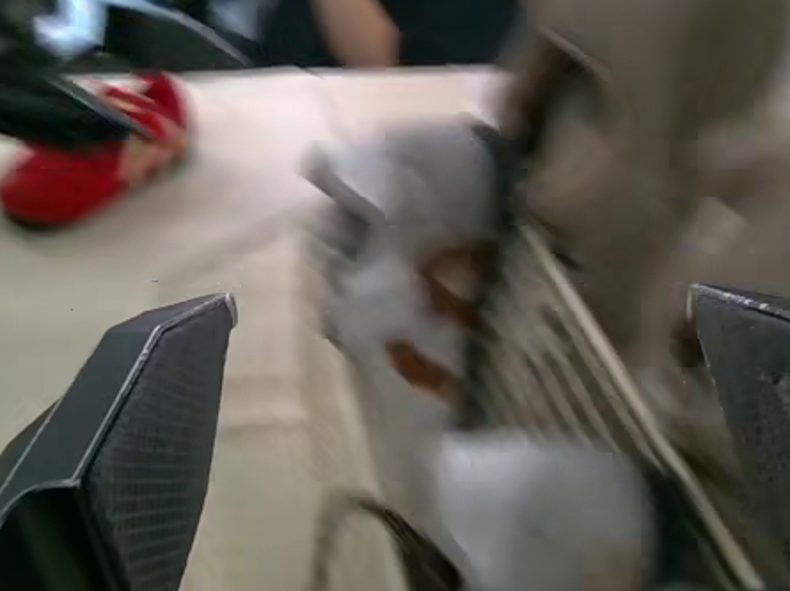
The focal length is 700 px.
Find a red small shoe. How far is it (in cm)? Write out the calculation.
Location: (52, 189)
Opposite edges: (0, 206), (183, 102)
Apparent span = sqrt((183 - 0)^2 + (206 - 102)^2) = 210 px
Physical span: about 15.2 cm
Depth = focal length * physical span / apparent span = 700 * 15.2 / 210 = 50.7 cm
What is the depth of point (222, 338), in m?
0.10
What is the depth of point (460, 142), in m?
0.23
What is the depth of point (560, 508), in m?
0.15
